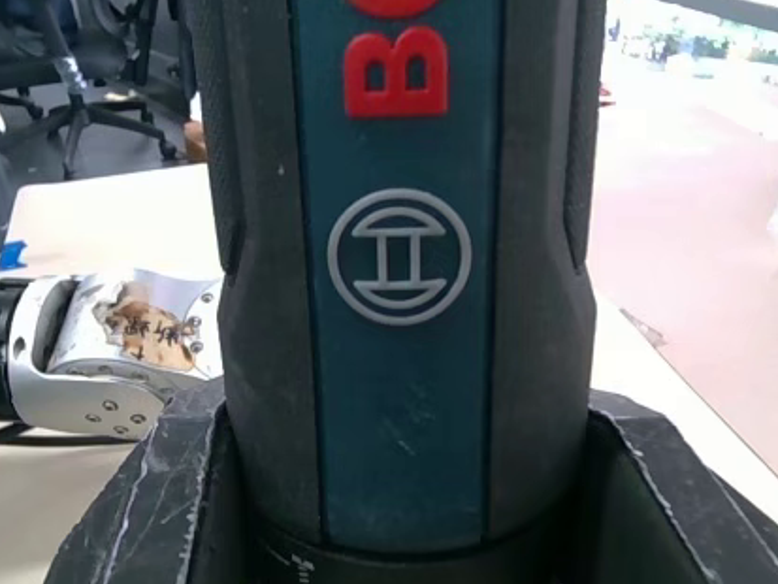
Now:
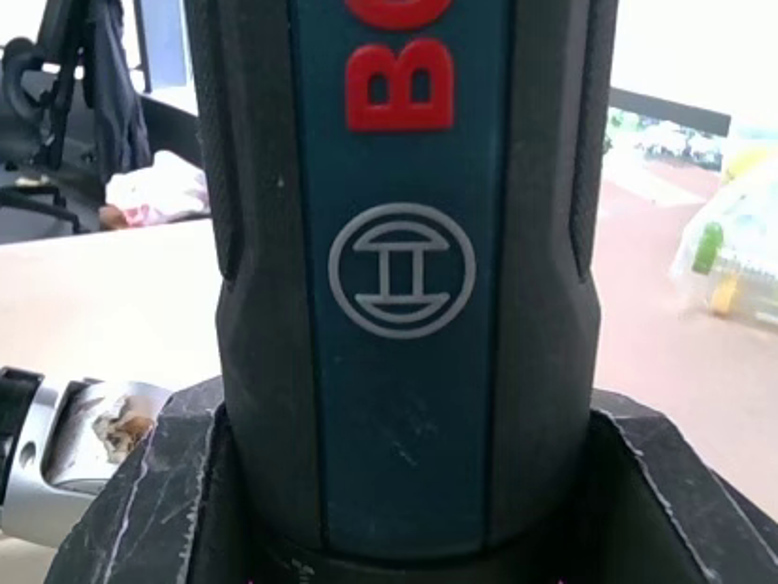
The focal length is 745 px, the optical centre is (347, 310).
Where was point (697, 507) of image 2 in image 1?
on the gripper
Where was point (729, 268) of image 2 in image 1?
out of view
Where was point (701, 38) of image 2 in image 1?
out of view
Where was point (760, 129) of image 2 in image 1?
out of view
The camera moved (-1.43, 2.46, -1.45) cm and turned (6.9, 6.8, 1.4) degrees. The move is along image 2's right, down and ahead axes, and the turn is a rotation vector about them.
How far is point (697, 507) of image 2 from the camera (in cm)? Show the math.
Match in image 1: it moves with the camera, so can't triangulate
Depth by eye: about 6.3 cm
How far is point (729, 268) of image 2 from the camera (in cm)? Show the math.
Match in image 1: out of view, so can't triangulate
Depth by eye: about 52.2 cm
